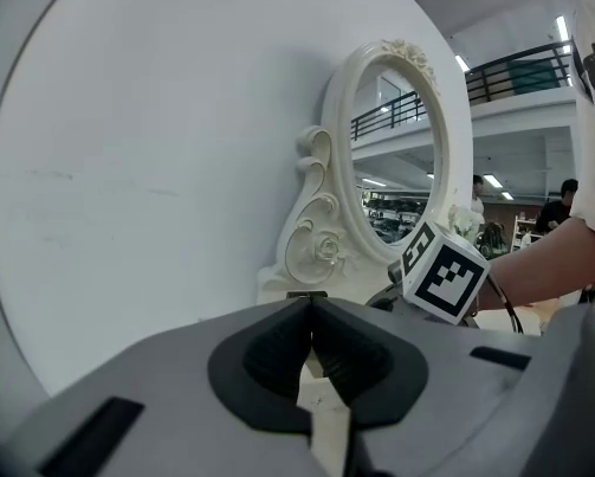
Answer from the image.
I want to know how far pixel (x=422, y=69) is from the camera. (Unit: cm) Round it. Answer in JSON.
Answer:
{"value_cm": 35}
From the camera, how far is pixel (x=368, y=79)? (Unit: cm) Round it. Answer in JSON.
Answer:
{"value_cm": 34}
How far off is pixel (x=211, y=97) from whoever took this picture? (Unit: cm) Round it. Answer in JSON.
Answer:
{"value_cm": 27}
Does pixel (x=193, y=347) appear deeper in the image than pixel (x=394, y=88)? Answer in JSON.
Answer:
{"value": false}
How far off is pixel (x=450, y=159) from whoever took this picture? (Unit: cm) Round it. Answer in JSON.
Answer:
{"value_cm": 48}
